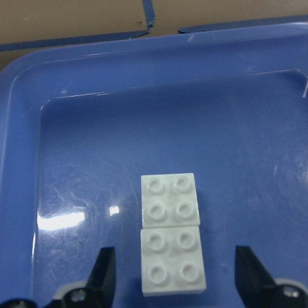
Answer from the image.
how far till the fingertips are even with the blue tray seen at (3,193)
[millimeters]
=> about 12 millimeters
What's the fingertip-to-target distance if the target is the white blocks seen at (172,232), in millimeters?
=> about 15 millimeters
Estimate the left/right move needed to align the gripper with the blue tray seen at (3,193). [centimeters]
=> 9.6 centimeters to the left
